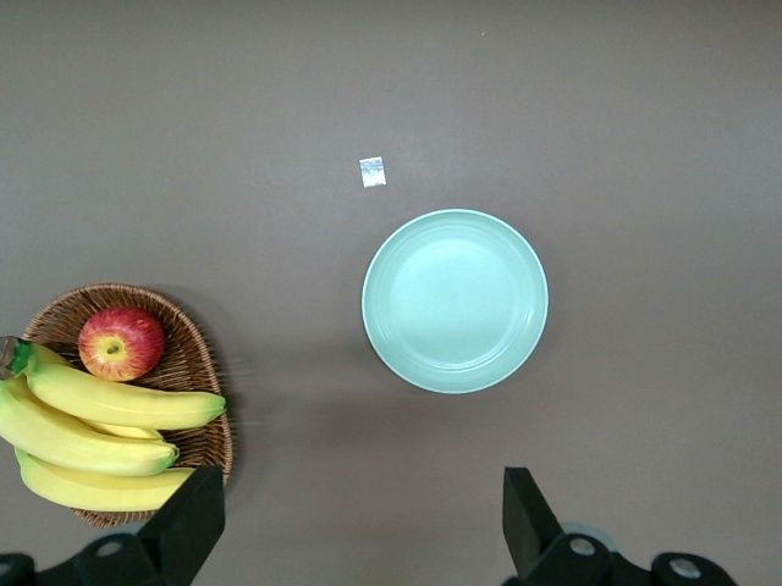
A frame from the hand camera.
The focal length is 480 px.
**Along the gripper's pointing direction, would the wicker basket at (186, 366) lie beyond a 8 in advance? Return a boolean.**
true

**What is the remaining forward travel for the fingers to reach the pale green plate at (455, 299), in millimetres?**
359 mm

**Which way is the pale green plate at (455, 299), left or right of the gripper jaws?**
right

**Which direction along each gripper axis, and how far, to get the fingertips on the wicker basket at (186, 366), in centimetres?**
left 21.6 cm / down 4.2 cm / forward 34.3 cm

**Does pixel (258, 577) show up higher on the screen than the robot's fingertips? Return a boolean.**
false

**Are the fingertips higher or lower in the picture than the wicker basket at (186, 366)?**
lower

